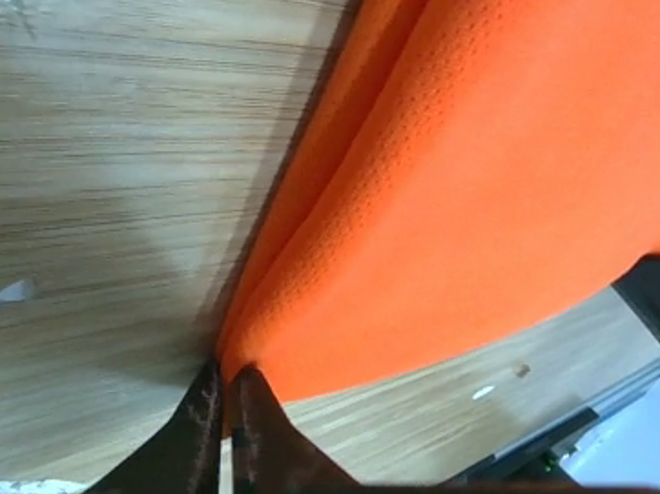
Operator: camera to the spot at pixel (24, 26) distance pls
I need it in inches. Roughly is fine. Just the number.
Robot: 3
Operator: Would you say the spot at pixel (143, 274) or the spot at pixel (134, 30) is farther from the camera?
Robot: spot at pixel (143, 274)
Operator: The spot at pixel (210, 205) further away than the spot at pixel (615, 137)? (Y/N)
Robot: N
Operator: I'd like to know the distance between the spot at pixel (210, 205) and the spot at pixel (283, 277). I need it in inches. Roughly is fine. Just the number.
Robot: 1
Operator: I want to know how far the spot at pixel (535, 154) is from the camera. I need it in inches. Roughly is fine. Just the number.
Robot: 6
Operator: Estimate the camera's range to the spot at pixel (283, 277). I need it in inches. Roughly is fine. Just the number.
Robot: 5
